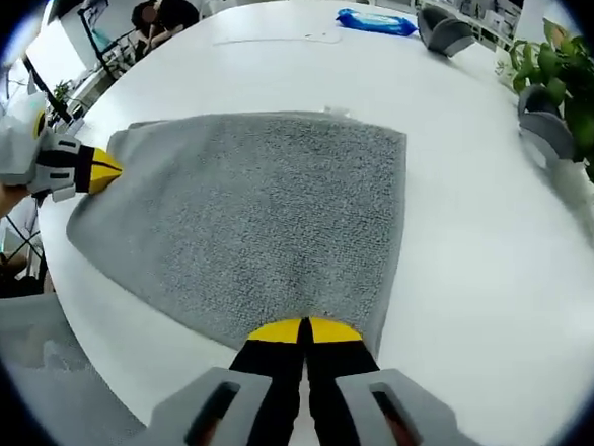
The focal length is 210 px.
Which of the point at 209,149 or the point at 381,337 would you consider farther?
the point at 209,149

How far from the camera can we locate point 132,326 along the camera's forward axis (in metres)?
0.128

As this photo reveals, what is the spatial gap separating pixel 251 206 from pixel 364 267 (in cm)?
7.8

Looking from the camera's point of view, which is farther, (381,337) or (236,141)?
(236,141)

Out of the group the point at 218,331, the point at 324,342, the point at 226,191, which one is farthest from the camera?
the point at 226,191

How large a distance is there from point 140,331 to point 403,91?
36.8 cm

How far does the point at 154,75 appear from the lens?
31.9 centimetres

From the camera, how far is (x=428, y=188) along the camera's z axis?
15.0 cm

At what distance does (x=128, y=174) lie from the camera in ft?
0.575

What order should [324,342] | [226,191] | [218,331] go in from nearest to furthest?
[324,342]
[218,331]
[226,191]

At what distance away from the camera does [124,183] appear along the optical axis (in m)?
0.172

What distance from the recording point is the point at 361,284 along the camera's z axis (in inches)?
4.48

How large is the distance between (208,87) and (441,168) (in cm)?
30.1

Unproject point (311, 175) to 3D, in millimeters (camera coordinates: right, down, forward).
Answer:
(10, -31, 137)

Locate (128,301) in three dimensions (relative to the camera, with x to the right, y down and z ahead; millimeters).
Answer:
(-149, 69, 136)

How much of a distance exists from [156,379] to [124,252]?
0.367ft

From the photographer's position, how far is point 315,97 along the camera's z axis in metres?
0.201

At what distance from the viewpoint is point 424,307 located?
0.118 meters

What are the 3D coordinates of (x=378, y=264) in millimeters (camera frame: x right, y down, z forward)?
(47, 24, 117)

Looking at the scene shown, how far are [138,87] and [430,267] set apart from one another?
593mm

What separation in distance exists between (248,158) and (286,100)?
0.104 metres

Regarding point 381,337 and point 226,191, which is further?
point 226,191

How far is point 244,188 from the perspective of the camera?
0.140 m
